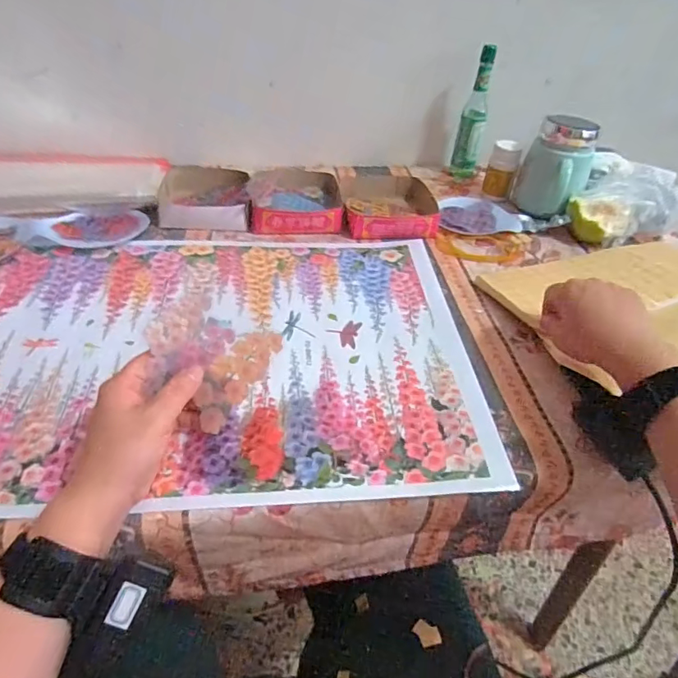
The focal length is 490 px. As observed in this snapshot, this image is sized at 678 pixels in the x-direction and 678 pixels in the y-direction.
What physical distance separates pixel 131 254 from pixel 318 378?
0.283 meters

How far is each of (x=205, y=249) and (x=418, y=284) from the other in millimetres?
257

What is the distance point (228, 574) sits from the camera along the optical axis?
411mm

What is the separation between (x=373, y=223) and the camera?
619 mm

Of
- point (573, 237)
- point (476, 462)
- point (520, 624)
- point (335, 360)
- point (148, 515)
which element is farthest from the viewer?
point (520, 624)

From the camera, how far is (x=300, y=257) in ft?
1.936

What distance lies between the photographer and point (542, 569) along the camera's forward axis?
108.6cm

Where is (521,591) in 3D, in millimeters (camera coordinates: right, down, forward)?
(394, 544, 1050)

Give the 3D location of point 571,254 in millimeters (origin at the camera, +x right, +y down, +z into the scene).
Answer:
(312, -114, 652)

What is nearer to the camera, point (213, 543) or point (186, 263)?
point (213, 543)

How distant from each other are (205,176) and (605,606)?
1.152 metres

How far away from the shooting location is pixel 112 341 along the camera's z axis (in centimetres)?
46.5

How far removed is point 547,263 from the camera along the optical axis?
0.622 meters

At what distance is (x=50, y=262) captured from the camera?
54.3cm

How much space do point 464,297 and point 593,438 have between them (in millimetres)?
211

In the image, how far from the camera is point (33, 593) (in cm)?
28.3

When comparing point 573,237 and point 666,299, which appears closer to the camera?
point 666,299

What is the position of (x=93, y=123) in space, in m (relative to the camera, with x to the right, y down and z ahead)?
(-0.361, -0.316, 0.715)

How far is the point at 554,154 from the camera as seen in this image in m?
0.660

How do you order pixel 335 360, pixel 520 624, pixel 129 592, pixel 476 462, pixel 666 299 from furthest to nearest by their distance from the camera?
pixel 520 624 > pixel 666 299 > pixel 335 360 > pixel 476 462 > pixel 129 592

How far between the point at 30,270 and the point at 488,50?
67.5 centimetres

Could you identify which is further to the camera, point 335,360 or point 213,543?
point 335,360

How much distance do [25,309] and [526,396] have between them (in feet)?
1.626
